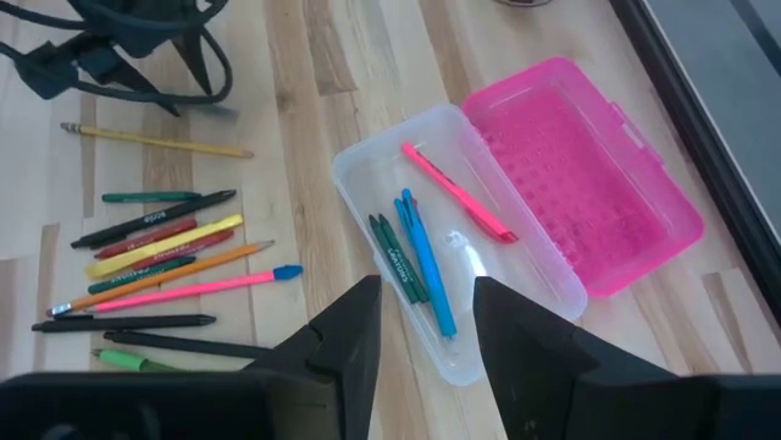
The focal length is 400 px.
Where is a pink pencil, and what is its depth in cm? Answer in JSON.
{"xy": [286, 273], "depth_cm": 34.0}
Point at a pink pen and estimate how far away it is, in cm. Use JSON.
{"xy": [486, 220], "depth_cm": 35.5}
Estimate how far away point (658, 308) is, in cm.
34.9
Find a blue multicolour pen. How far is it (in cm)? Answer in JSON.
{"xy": [405, 205], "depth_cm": 36.1}
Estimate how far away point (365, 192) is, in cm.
37.3
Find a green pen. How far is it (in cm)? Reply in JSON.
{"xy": [131, 276], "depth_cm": 33.6}
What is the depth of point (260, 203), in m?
0.368
